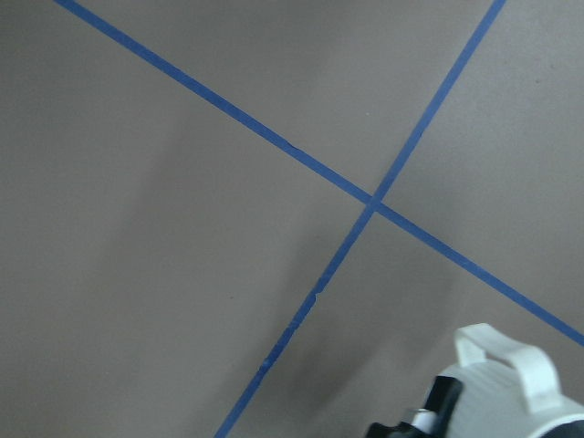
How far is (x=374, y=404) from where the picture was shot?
41.6 cm

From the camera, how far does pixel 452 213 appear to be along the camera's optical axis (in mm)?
412

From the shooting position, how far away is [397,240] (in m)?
0.410

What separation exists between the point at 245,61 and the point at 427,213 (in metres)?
0.223

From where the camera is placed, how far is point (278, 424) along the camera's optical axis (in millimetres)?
411

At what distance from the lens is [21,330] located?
0.389 metres

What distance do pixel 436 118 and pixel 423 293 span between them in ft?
0.556

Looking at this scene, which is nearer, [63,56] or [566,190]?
[63,56]

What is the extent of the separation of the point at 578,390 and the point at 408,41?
0.389 meters

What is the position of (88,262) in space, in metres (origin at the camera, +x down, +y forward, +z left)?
(0.038, 0.391, 0.188)

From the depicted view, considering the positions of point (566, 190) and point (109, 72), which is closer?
point (109, 72)

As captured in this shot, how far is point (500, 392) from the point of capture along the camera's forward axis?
0.259 metres

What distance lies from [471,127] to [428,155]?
0.050 metres

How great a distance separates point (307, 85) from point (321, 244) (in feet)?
0.491

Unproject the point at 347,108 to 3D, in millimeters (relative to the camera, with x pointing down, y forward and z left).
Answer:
(-107, 400, -52)

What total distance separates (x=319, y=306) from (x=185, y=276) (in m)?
0.130

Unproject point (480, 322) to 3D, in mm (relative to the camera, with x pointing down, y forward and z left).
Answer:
(100, 419, -186)

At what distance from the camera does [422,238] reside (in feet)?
1.350

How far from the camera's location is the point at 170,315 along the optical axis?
39.8cm

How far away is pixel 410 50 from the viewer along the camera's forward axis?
401 millimetres
